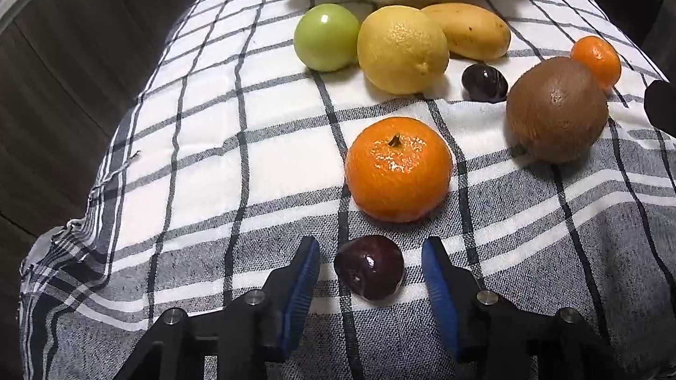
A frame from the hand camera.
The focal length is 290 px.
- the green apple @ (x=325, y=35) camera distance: 17 cm
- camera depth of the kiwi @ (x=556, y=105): 11 cm
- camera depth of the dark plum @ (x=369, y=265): 11 cm
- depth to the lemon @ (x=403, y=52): 14 cm
